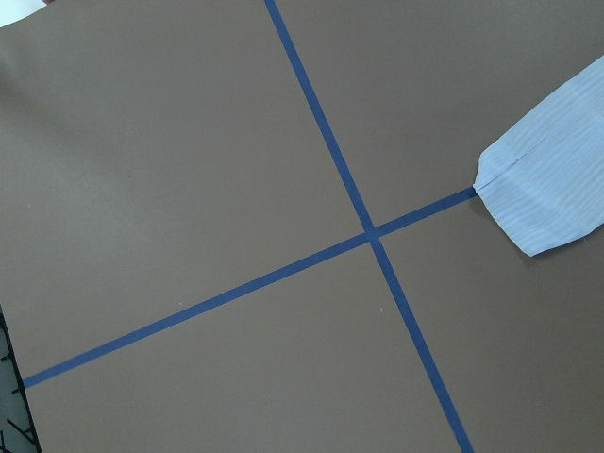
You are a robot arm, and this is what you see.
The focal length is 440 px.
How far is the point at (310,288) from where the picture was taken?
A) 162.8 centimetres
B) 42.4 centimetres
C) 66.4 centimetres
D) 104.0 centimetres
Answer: B
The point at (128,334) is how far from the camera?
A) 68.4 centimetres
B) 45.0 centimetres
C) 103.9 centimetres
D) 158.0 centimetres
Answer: B
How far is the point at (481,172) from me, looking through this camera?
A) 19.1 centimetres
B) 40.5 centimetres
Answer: B
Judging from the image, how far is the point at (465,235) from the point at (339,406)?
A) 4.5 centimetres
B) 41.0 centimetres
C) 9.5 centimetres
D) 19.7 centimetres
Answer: D
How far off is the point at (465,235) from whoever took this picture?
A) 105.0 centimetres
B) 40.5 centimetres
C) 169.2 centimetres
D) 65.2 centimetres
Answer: B
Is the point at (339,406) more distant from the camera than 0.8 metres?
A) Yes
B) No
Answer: B
